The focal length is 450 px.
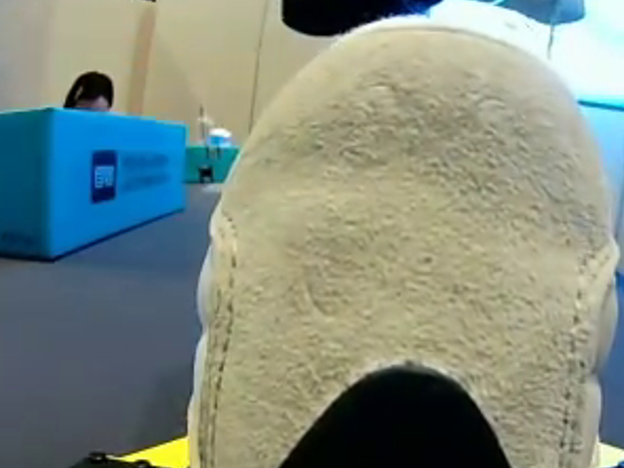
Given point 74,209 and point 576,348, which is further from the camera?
point 74,209

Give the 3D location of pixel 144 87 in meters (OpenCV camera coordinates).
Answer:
(-1.132, -0.965, 2.703)

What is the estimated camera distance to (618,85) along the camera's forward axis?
126.2 cm

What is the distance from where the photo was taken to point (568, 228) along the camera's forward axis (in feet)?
0.168

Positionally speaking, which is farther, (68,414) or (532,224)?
(68,414)

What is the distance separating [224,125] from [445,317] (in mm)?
2628

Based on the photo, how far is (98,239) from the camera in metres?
0.460

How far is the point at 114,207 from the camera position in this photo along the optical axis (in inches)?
19.48

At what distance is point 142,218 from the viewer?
57.1 cm

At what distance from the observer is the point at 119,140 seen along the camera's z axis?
48.4 centimetres

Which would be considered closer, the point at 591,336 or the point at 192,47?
the point at 591,336

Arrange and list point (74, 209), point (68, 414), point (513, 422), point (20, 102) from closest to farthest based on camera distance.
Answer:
point (513, 422) < point (68, 414) < point (74, 209) < point (20, 102)

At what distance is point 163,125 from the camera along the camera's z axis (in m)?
0.609

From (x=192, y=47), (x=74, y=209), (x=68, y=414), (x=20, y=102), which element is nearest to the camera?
(x=68, y=414)

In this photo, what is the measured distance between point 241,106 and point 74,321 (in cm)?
239.0

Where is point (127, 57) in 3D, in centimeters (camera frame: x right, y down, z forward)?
(-122.7, -113.4, 256.4)

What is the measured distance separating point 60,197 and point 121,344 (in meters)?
0.226

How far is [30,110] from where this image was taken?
345mm

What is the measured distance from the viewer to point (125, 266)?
376 mm

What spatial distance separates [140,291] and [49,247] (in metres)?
0.139

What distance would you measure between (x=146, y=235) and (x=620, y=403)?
0.492 m

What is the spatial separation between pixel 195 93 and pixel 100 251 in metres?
2.388

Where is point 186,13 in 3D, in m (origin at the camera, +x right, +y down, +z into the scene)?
(-0.843, -1.394, 2.528)
